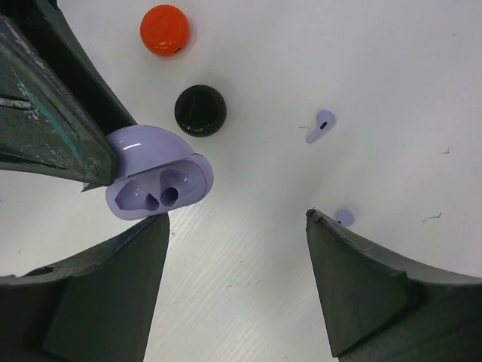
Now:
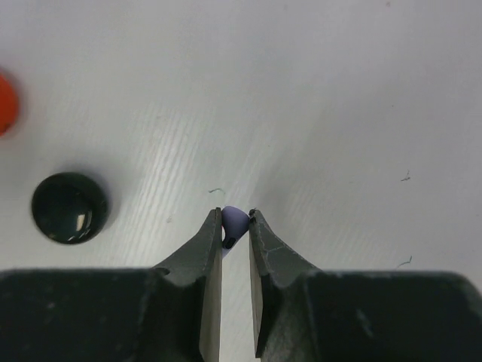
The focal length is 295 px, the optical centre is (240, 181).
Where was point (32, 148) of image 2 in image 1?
[185, 69]
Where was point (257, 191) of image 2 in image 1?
[334, 135]
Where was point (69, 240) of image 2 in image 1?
[194, 131]
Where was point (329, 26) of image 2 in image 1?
[411, 39]
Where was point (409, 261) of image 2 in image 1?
[438, 216]
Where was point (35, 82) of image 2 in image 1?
[203, 29]
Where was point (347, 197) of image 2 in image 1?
[399, 155]
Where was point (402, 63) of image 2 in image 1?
[458, 72]
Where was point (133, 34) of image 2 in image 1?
[278, 15]
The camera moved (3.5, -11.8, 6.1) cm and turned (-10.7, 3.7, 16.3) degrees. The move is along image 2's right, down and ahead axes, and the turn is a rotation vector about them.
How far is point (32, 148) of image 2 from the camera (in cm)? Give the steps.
Same point in image 1: (185, 69)
Lens distortion: small
Corrected for the turn = (185, 69) rotated by (10.7, -3.7, -16.3) degrees = (118, 24)
Disparity in y = 24 − 148 = -124 px
Pixels from centre = 24 − 181 = -157 px
Depth = (focal length × move down − pixels from centre × move ahead) ÷ disparity = (295 × (-11.8) − (-157) × 6.1) ÷ (-124) = (-3481 − (-957.7)) ÷ (-124) = -2523.3 ÷ (-124) = 20.3 cm
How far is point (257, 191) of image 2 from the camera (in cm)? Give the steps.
Same point in image 1: (334, 135)
Lens distortion: small
Corrected for the turn = (334, 135) rotated by (10.7, -3.7, -16.3) degrees = (293, 55)
Disparity in y = 55 − 191 = -136 px
Pixels from centre = 55 − 181 = -126 px
Depth = (focal length × move down − pixels from centre × move ahead) ÷ disparity = (295 × (-11.8) − (-126) × 6.1) ÷ (-136) = (-3481 − (-768.6)) ÷ (-136) = -2712.4 ÷ (-136) = 19.9 cm
